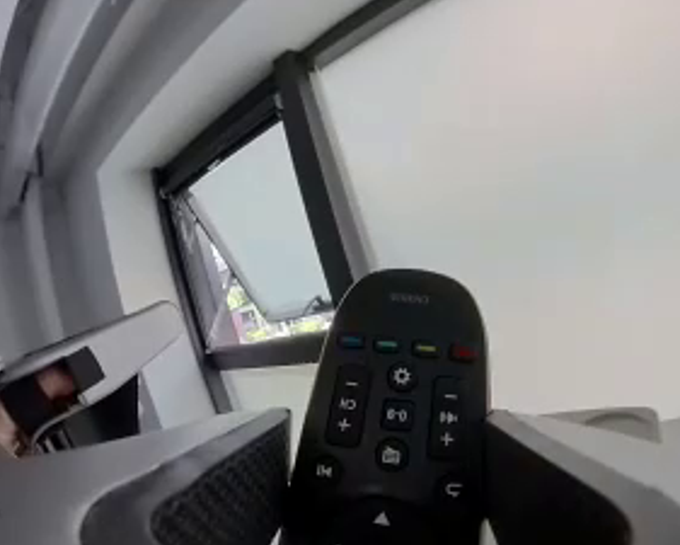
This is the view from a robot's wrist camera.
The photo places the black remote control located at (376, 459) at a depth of 10.1 centimeters.
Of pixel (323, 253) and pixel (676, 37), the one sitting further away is pixel (323, 253).
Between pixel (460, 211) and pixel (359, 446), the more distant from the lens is pixel (460, 211).
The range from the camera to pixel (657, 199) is 58.0 centimeters.
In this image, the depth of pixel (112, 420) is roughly 19.3 centimeters.
